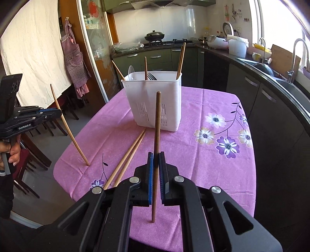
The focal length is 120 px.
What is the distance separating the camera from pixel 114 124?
40.5 centimetres

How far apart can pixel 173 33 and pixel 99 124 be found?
2159mm

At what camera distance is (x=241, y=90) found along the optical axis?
2.274ft

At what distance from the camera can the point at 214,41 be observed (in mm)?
1001

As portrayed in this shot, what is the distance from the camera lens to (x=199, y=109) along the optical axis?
39.8cm

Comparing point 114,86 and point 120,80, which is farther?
point 120,80

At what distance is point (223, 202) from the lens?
0.175 ft

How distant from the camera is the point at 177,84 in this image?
237 mm

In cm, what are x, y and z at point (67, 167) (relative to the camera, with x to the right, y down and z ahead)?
(-27.7, 12.8, 29.1)

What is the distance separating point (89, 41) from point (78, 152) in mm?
1221

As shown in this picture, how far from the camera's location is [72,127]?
5.489 ft

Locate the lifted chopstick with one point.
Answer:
[157,124]

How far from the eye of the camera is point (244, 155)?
0.801 feet

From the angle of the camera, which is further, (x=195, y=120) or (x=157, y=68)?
(x=157, y=68)

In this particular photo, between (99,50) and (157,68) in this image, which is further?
(157,68)

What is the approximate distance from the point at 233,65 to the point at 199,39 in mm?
1207

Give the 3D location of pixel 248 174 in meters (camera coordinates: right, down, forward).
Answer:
(0.229, 0.112, 0.205)

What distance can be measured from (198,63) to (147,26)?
1.13 metres
